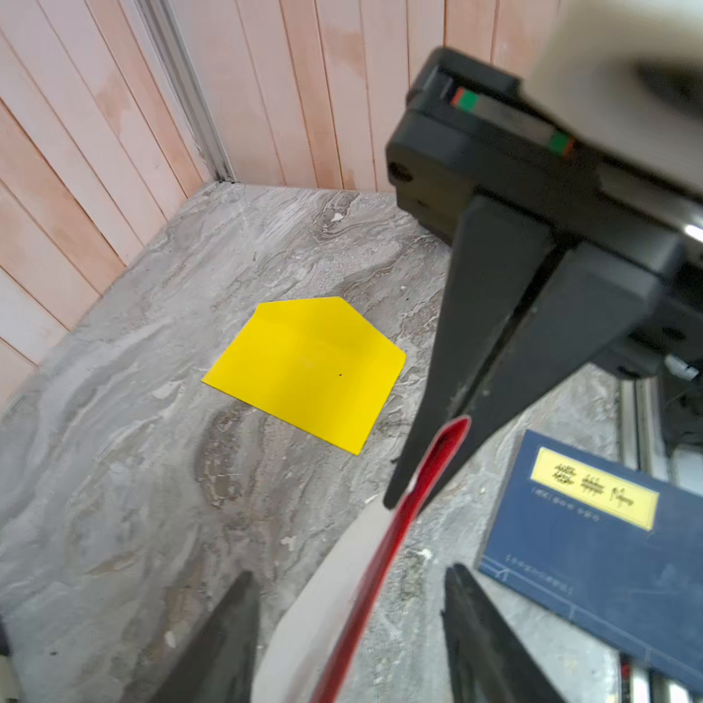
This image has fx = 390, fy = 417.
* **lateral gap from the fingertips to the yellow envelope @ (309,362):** left by 4.4 cm
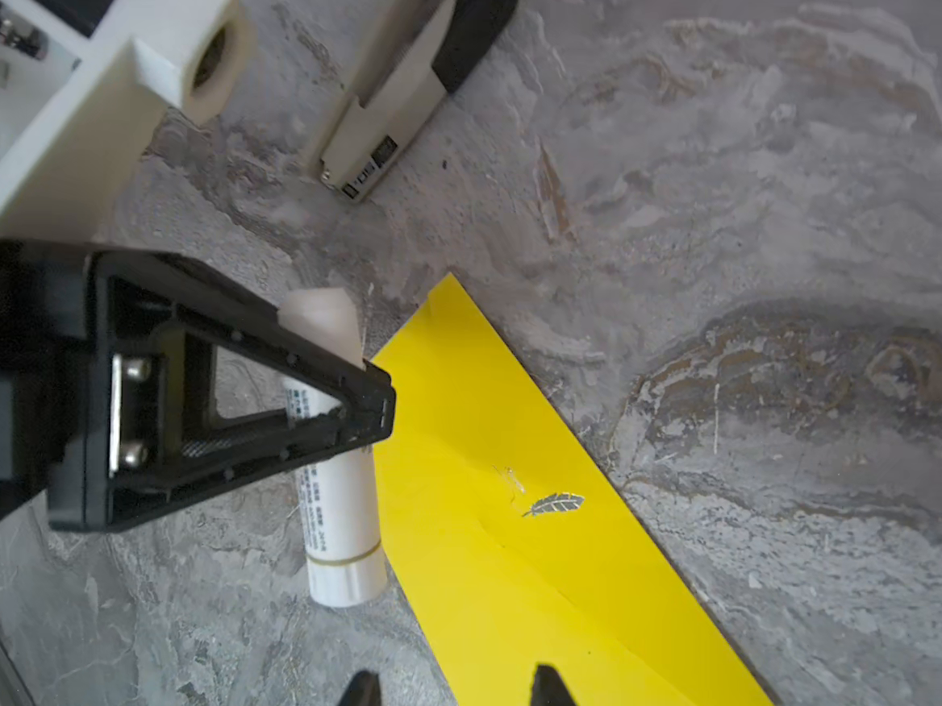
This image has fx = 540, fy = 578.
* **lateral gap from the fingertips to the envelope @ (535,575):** right by 3.8 cm
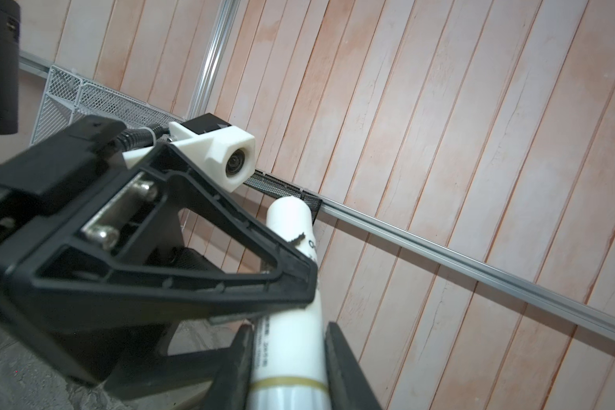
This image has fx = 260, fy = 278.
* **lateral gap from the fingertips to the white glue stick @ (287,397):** right by 0.1 cm
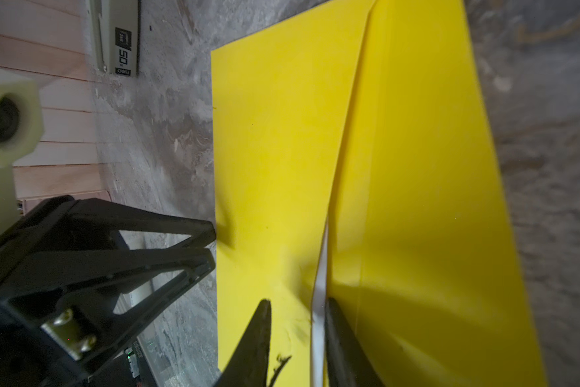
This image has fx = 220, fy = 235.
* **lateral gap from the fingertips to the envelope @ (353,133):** right by 2.1 cm
